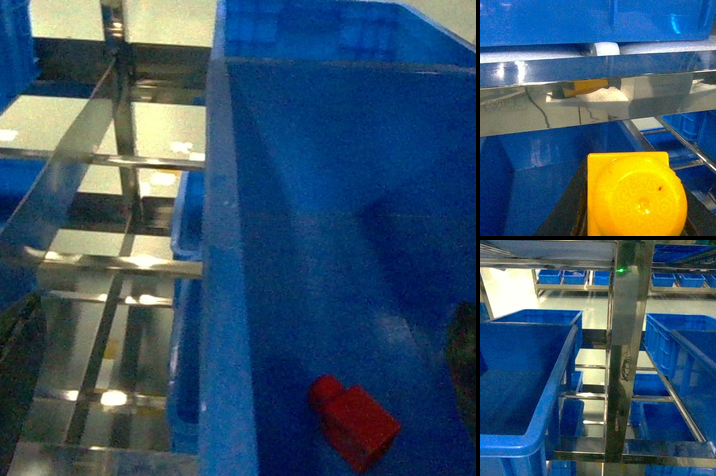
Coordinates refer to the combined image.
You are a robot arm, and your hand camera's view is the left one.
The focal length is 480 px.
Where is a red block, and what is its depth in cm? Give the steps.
Pixel: (354, 420)
Opposite edges: (326, 440), (370, 396)
Apparent span = sqrt((370 - 326)**2 + (440 - 396)**2) = 62 px
True span ~ 4.2 cm
Distance from the camera = focal length * true span / apparent span = 480 * 4.2 / 62 = 32.5 cm
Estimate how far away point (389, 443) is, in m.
0.30
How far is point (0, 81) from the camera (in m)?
0.74
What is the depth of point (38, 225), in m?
0.52
